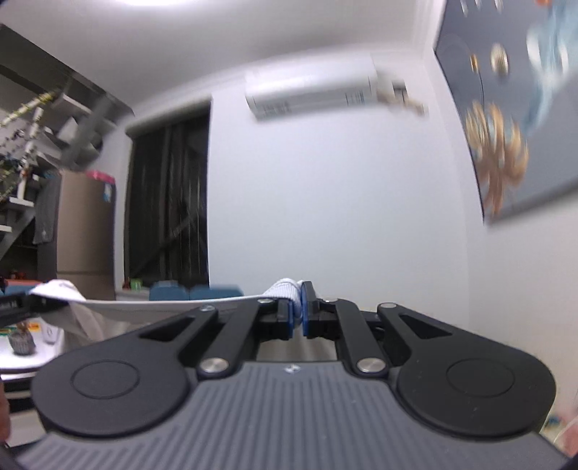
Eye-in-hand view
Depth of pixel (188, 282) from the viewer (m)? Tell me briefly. Pixel (188, 282) sits about 1.74 m away.
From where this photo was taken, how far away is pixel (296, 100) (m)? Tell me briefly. Maybe 1.53 m.
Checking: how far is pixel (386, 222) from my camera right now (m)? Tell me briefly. It's roughly 1.41 m from the lens.
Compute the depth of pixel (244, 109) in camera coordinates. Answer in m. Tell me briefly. Looks like 1.71 m.
